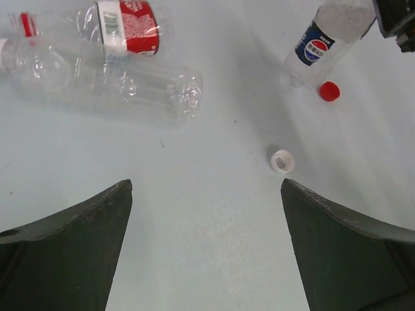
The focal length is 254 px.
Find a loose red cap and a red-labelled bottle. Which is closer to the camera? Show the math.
Loose red cap: pixel (328, 91), depth ≈ 40.5 cm
Red-labelled bottle: pixel (126, 27), depth ≈ 28.4 cm
Depths: 28.4 < 40.5
Answer: red-labelled bottle
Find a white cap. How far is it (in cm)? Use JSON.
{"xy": [281, 160], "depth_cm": 34.3}
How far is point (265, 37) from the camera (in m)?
0.420
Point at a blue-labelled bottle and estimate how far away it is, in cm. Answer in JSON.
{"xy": [321, 45], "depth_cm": 29.3}
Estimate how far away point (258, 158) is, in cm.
33.2
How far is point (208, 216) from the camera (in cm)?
28.4
